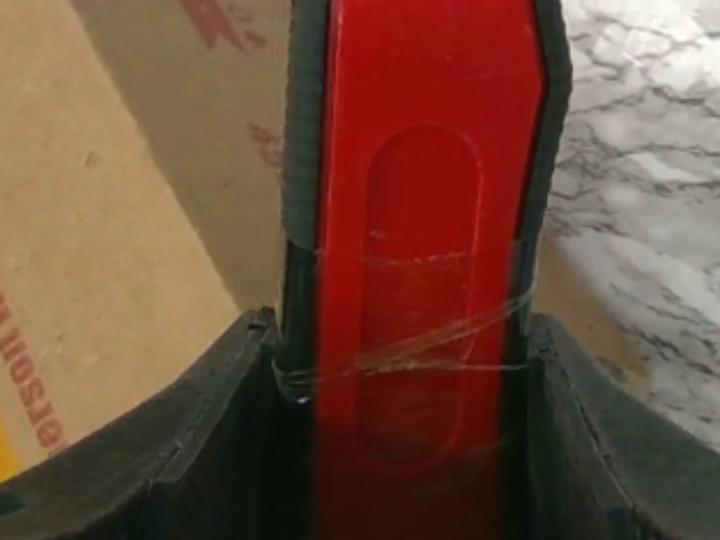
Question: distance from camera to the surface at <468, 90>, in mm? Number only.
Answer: 97

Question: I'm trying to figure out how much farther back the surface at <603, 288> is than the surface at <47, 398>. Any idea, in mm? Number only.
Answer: 79

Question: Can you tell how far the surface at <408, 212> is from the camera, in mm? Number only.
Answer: 102

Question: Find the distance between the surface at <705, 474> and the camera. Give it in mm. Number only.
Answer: 78

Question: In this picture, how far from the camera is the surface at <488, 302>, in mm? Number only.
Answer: 106

